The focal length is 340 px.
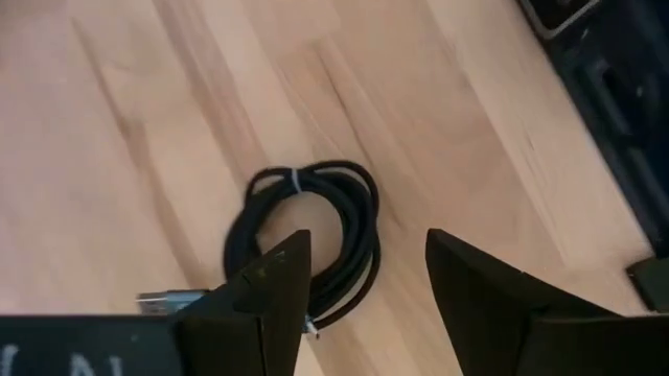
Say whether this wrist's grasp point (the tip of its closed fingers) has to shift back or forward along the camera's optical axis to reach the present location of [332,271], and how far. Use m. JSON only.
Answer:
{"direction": "forward", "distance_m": 0.064}

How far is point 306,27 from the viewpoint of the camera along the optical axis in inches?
7.55

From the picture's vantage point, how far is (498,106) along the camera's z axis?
18.5 centimetres

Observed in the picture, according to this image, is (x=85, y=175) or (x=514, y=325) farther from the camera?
(x=85, y=175)

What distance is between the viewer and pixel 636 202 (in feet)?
0.589

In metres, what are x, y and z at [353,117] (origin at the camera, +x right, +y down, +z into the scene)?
(0.009, -0.041, 0.188)

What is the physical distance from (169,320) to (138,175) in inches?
7.22

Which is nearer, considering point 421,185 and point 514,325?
point 514,325

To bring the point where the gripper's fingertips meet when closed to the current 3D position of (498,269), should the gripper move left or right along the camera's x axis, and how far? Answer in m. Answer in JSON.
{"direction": "right", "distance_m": 0.026}

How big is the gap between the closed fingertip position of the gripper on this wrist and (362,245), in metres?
0.063

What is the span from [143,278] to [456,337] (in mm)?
172

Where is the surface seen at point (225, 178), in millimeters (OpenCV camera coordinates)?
(-62, -7, 188)

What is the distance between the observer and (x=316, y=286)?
0.571 ft

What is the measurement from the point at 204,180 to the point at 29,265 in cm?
11.1

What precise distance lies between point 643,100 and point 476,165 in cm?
9.3

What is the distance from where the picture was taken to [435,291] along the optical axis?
0.324ft

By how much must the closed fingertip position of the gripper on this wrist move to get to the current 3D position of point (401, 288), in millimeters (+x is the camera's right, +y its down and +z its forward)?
(25, 33, 72)

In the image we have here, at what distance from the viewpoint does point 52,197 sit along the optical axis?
19.2cm

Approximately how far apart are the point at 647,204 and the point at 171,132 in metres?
0.263

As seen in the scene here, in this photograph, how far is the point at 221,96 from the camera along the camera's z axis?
0.191 m

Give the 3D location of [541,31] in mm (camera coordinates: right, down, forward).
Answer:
(104, -81, 170)

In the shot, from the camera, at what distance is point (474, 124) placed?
0.607 ft

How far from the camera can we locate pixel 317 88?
189 mm

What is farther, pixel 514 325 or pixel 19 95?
pixel 19 95

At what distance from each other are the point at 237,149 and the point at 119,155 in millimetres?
69
